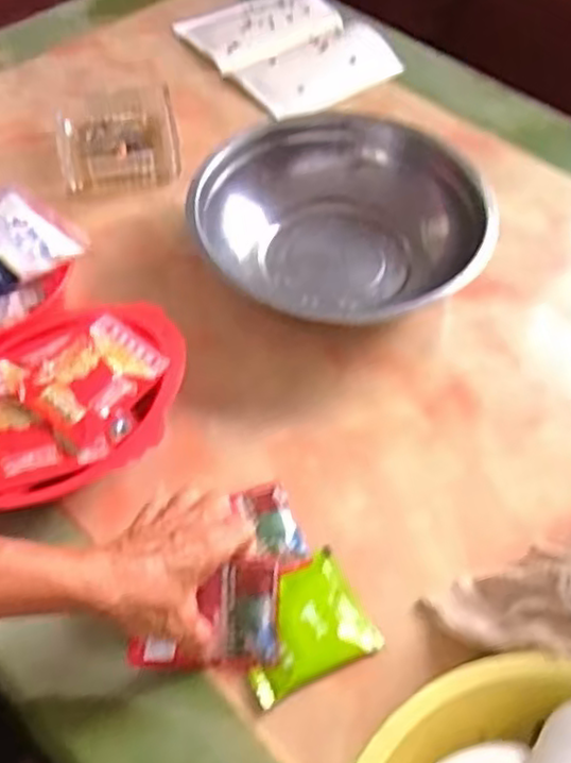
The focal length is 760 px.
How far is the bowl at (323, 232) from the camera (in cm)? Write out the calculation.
Edge pixels: (187, 218), (498, 218)
Actual size ≈ 29.0 cm
Apparent size = 498 - 187 = 311 px
Distance from the camera = focal length × actual size / apparent size = 760 × 29.0 / 311 = 70.9 cm
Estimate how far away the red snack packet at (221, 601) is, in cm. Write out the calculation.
Edge pixels: (128, 643), (276, 632)
Actual size ≈ 9.7 cm
Apparent size = √((276 - 128)² + (643 - 632)²) = 148 px
Distance from the camera = focal length × actual size / apparent size = 760 × 9.7 / 148 = 49.8 cm
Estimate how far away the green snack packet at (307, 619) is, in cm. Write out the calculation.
Edge pixels: (248, 684), (370, 619)
Actual size ≈ 9.1 cm
Apparent size = √((370 - 248)² + (684 - 619)²) = 138 px
Distance from the camera = focal length × actual size / apparent size = 760 × 9.1 / 138 = 50.1 cm
